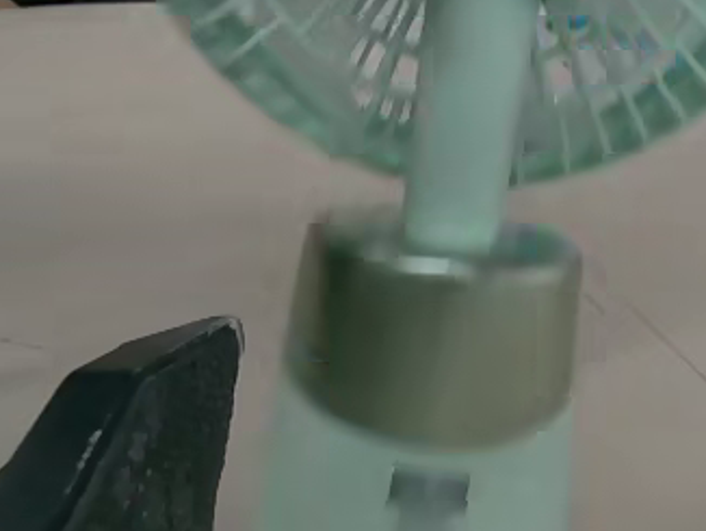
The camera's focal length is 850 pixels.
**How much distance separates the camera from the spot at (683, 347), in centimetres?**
32.9 cm.

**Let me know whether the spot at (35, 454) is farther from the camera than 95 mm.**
No.

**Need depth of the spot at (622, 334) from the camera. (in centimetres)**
33.5 cm.

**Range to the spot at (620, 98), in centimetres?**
16.8 cm.

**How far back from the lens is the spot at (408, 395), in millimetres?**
170 mm.

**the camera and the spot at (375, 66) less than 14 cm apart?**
No.

